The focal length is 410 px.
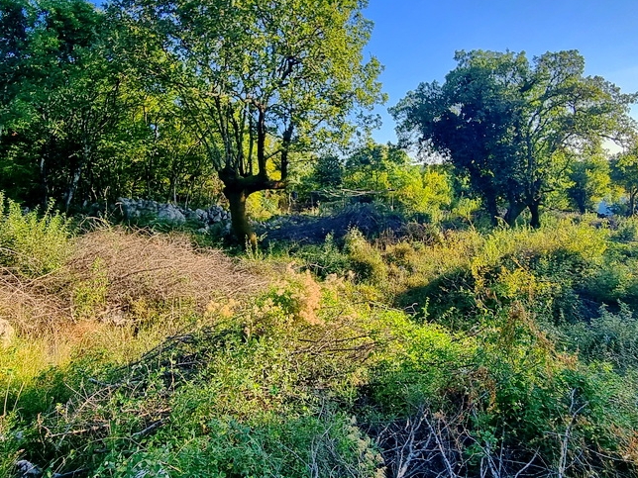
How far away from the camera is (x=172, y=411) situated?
3008mm

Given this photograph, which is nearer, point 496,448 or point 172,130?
point 496,448

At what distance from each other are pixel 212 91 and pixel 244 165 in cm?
269

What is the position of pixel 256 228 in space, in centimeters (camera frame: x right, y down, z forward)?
(-201, -59, 1366)

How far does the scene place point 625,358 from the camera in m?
4.63

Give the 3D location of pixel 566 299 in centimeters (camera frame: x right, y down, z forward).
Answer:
(432, 93, 711)

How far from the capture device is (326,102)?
1041 centimetres

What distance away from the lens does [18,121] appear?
10.2 meters

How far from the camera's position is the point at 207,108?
10493 millimetres

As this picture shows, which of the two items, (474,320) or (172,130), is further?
(172,130)

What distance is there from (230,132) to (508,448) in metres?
10.5

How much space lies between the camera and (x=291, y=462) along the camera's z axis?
8.58 ft

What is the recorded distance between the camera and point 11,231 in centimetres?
614

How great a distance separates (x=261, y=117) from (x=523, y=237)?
287 inches

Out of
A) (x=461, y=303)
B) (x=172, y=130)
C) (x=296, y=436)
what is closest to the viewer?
(x=296, y=436)

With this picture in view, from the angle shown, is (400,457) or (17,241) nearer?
(400,457)

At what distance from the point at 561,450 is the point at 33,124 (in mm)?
14349

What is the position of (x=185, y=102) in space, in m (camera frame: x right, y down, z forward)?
(-3.48, -3.75, 10.41)

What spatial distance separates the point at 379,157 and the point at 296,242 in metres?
4.05

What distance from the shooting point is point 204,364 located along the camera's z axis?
382cm

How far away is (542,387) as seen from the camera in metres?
3.18

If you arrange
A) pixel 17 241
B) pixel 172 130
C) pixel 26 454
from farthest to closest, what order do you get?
pixel 172 130 > pixel 17 241 > pixel 26 454

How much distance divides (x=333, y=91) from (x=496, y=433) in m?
9.06
